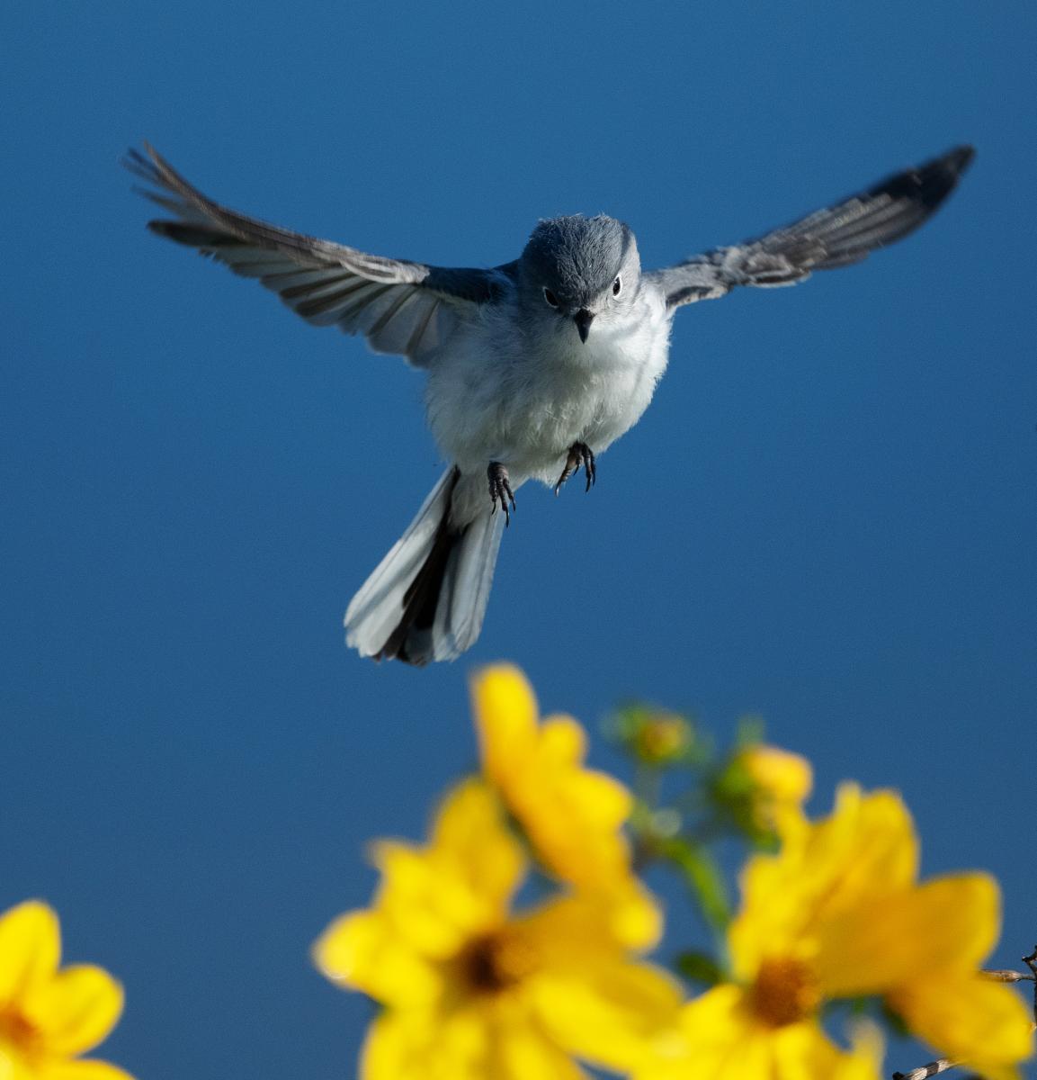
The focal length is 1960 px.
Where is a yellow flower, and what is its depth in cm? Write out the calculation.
Location: (560, 798)
Endpoints: (480, 670), (651, 945)
Size in pixels = √((651 − 480)² + (945 − 670)²) = 324 px
Actual size ≈ 5.0 cm
Depth = focal length × actual size ÷ size in pixels = 1960 × 5.0 ÷ 324 = 30.2 cm
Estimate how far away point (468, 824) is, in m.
0.30
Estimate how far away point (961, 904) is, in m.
0.32
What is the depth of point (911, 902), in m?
0.32
